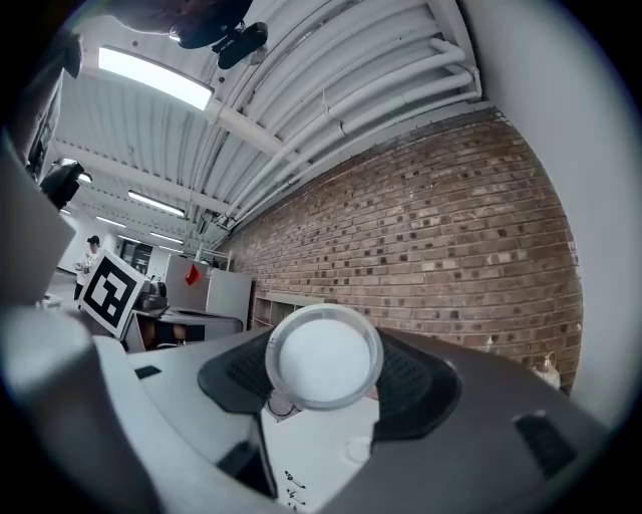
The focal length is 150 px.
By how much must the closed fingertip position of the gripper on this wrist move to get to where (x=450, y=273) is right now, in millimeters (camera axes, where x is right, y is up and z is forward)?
(603, -25, 481)

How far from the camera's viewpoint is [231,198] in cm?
247.8

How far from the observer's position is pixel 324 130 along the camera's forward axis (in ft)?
3.49

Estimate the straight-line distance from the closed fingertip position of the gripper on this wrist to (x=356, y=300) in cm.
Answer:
83.1

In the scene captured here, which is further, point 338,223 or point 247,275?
point 247,275

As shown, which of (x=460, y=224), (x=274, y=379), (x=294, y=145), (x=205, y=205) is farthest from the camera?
(x=205, y=205)

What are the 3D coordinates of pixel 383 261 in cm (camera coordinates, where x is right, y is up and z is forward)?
(34.3, -2.7, 83.0)

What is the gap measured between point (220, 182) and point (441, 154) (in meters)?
2.82

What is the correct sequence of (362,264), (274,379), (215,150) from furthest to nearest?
(215,150)
(362,264)
(274,379)

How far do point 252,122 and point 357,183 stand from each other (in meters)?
1.22

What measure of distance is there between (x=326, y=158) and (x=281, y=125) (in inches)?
25.05

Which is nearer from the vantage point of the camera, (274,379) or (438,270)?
(274,379)

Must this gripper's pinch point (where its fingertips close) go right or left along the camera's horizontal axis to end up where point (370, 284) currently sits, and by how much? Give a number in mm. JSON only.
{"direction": "right", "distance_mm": 281}

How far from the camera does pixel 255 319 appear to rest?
4.318 ft

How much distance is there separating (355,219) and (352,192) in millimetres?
251

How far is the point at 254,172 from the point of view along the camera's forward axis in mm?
1868

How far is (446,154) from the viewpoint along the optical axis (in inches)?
26.56

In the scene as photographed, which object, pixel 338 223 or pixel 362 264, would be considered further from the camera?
pixel 338 223

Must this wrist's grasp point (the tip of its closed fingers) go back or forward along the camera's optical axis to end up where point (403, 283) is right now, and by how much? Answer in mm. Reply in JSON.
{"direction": "forward", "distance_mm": 622}

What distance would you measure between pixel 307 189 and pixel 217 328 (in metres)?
1.62

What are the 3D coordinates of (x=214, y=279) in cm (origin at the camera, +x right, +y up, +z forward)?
(-117.0, -24.4, 141.6)

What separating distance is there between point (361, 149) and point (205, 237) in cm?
449.9

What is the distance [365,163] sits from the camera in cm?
109.3

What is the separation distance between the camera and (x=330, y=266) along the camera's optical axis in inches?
42.50

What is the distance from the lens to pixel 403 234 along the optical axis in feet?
2.58

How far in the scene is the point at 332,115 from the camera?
2.711ft

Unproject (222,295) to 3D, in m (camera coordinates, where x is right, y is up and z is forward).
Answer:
(-1.110, -0.426, 1.462)
